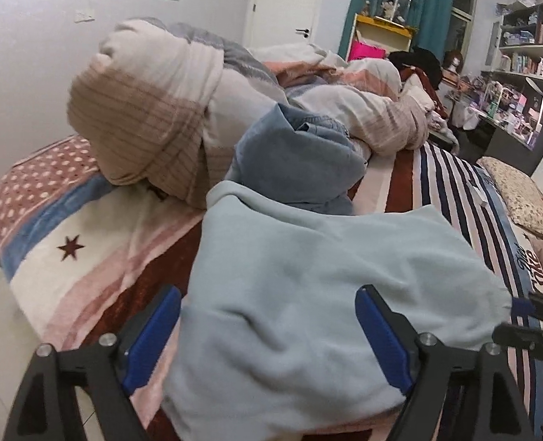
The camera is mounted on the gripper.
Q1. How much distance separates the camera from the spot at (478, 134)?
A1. 124.5 cm.

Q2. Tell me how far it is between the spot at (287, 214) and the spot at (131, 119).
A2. 23.2 cm.

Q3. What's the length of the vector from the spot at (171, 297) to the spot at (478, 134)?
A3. 197.6 cm.

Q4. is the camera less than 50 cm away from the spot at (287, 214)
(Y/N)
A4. Y.

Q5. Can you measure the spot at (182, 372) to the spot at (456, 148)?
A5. 222.5 cm.

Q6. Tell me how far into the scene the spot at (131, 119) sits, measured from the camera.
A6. 26.7 cm.

